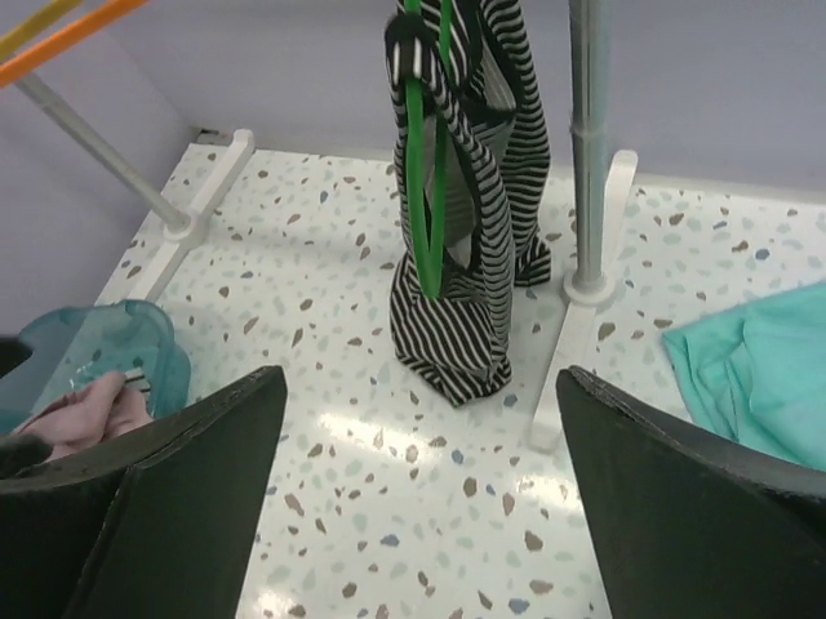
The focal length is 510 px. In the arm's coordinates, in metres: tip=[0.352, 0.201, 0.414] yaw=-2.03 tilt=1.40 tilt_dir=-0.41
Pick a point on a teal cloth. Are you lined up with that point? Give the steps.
Teal cloth: pixel (750, 361)
Where the gripper would land, going straight down: (525, 533)
Offset right in the picture ≈ 0.220 m
Offset up in the picture ≈ 0.135 m
Picture right, in the arm's axes = (cos(yaw), sin(yaw)) = (cos(-2.03), sin(-2.03)) = (-0.443, -0.896)
Picture up, in the arm's axes = (-sin(yaw), cos(yaw)) = (0.896, -0.443)
Move = offset right × picture right + offset up × picture up = 0.220 × (-0.443, -0.896) + 0.135 × (0.896, -0.443) = (0.024, -0.257) m
Target = tip + move = (0.352, 0.201) + (0.024, -0.257) = (0.376, -0.056) m
Distance to move = √(0.024² + (-0.257)²) = 0.258 m
Lined up (within 0.02 m)? 0.258 ≥ 0.02, so no
